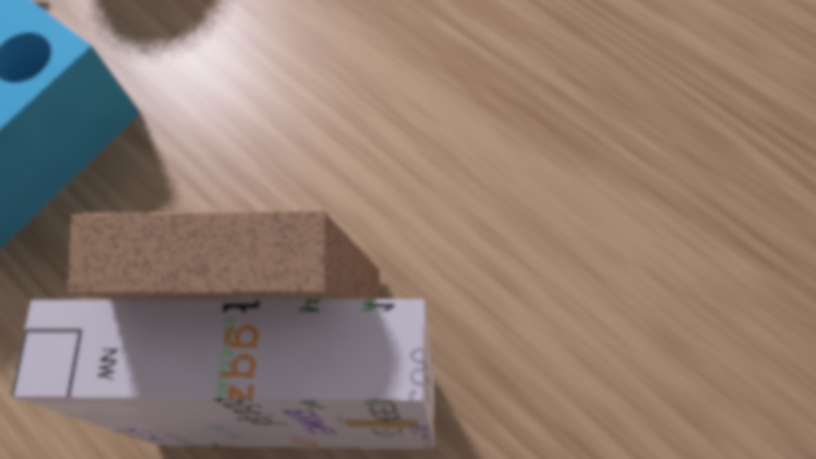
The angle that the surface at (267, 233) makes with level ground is 15 deg.
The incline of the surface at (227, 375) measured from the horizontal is 0 deg.
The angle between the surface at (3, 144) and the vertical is 1 deg.
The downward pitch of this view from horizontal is 66 deg.
